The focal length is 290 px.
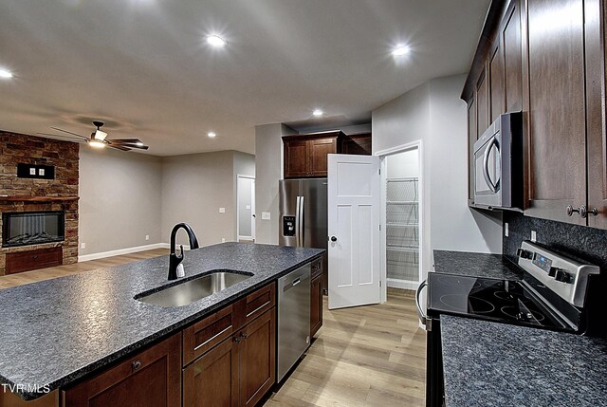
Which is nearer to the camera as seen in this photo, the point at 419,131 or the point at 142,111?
the point at 419,131

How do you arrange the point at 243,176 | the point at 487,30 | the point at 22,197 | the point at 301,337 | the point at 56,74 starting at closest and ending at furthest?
the point at 487,30, the point at 301,337, the point at 56,74, the point at 22,197, the point at 243,176

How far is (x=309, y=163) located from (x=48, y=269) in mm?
5646

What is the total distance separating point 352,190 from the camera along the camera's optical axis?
12.5 feet

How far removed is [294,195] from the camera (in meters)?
4.47

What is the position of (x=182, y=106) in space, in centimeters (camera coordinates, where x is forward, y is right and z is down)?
(396, -166, -132)

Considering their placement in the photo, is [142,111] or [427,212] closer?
[427,212]

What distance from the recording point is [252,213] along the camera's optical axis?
949 cm

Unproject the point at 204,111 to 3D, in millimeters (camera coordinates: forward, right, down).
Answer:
(4188, -1433, -1330)

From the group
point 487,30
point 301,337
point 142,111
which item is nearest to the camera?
point 487,30

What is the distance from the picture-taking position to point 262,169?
4.93 m

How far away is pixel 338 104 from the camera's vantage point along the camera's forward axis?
394 centimetres

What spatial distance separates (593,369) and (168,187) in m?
8.79

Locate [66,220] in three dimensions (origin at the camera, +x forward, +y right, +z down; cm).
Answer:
(620, -507, 37)

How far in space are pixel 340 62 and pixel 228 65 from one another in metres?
1.07

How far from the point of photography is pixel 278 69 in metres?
2.86

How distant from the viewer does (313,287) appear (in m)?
2.74

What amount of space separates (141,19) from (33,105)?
10.1 feet

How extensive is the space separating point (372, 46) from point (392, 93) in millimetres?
1187

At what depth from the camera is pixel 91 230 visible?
666 centimetres

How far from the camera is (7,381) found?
82 centimetres

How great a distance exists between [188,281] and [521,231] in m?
2.45

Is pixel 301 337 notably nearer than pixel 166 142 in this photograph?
Yes
